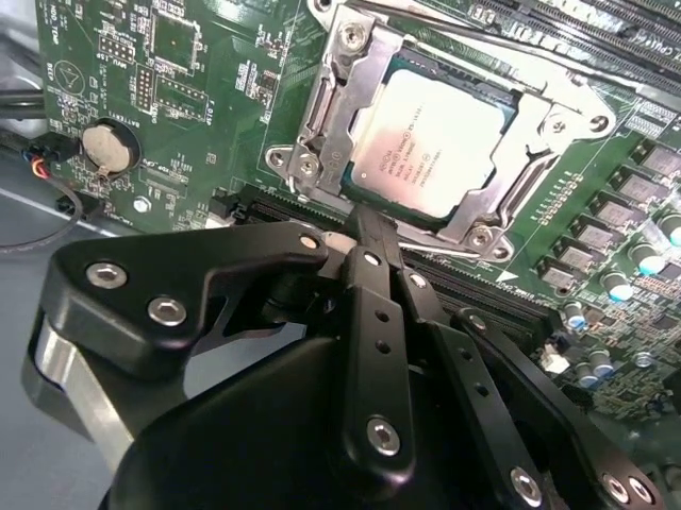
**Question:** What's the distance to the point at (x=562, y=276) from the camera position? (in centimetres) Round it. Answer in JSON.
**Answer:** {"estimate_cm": 16}

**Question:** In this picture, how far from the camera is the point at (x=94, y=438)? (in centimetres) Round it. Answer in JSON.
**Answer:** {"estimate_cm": 7}

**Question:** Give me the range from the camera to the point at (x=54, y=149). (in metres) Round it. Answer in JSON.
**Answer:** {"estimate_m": 0.17}

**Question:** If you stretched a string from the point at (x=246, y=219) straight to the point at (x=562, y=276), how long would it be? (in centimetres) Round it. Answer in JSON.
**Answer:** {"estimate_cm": 13}

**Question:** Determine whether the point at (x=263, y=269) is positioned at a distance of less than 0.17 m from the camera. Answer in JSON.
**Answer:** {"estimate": true}

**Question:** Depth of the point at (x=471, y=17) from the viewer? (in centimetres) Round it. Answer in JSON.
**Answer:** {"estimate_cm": 12}

